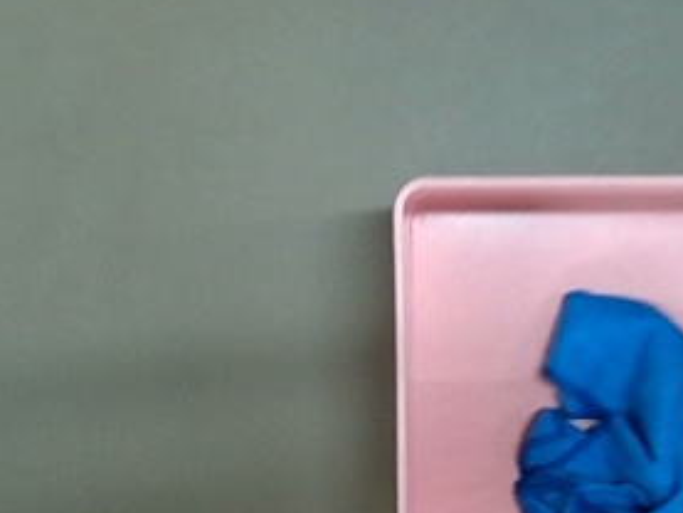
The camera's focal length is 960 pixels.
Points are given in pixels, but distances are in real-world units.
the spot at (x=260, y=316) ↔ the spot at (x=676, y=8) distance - 0.285 m
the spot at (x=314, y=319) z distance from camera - 0.550 m
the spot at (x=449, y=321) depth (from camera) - 0.548 m
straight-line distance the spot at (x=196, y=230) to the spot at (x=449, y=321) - 0.154 m
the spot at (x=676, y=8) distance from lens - 0.531 m
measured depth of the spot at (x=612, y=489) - 0.521 m
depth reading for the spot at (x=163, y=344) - 0.555 m
